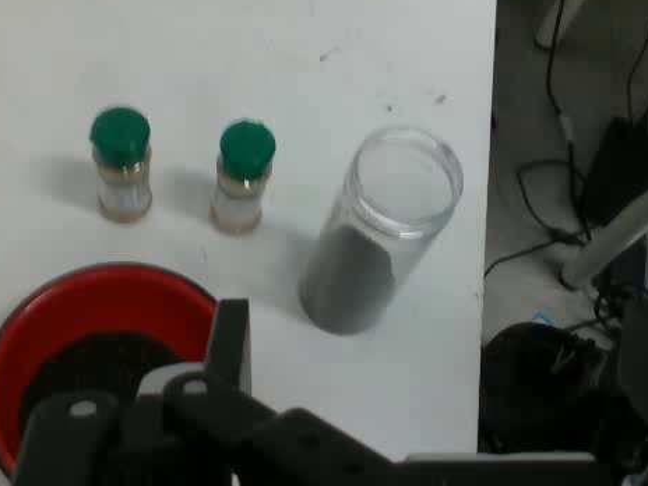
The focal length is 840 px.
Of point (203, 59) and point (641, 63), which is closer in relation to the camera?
point (203, 59)

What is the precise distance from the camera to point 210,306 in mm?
530

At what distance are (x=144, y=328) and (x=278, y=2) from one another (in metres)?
0.319

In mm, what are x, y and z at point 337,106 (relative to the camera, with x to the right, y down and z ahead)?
(11, -111, 684)

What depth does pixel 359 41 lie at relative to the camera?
71.7cm

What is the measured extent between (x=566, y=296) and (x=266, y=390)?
0.826m

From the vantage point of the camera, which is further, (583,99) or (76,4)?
(583,99)

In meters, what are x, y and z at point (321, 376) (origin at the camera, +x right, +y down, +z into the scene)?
(-0.002, 0.092, 0.585)

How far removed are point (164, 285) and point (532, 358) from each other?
699 mm

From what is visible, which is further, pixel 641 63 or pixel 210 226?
pixel 641 63

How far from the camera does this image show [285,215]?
63.3 centimetres

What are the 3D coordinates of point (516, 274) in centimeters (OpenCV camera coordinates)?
(29.1, 4.8, 129.6)

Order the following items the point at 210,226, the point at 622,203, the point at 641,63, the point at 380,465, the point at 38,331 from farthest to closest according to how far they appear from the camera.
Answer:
the point at 641,63
the point at 622,203
the point at 210,226
the point at 38,331
the point at 380,465

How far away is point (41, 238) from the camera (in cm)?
59.1

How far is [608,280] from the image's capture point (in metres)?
1.307

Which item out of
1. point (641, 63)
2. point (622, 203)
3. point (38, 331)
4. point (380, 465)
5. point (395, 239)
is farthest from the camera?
point (641, 63)

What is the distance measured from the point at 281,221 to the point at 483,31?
267 mm

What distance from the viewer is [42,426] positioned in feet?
0.405

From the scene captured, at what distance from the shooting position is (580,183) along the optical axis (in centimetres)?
138.2

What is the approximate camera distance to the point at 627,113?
4.784 ft

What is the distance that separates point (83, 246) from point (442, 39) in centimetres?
35.4

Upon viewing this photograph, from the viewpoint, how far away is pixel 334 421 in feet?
1.881

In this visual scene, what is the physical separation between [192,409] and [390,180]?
343mm
